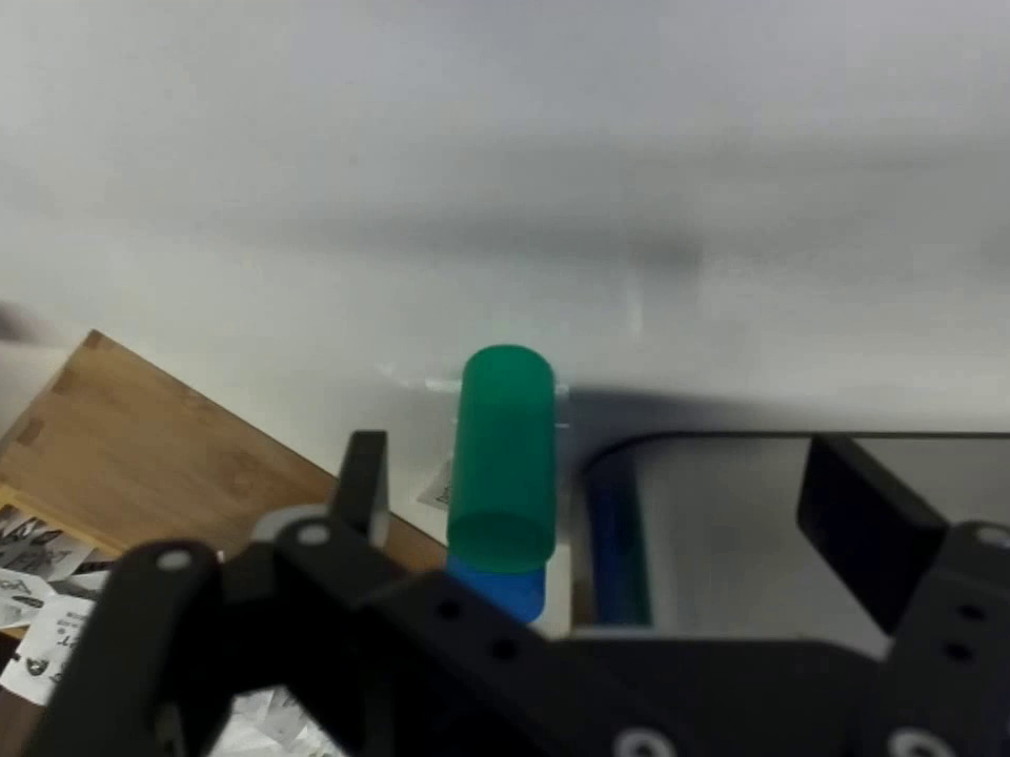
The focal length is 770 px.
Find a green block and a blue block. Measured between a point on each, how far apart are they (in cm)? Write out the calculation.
Green block: at (505, 462), depth ≈ 21.2 cm
Blue block: at (517, 590), depth ≈ 22.2 cm
Difference in the image plane ≈ 3.8 cm
Depth difference = 22.2 - 21.2 = 1.0 cm
Distance = sqrt(difference in the image plane^2 + depth difference^2) = sqrt(3.8^2 + 1.0^2) = 3.9 cm
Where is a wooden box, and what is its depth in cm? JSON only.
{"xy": [157, 443], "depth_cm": 24.0}
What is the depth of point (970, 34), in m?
0.157
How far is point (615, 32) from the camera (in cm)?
16.4
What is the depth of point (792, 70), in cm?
16.6
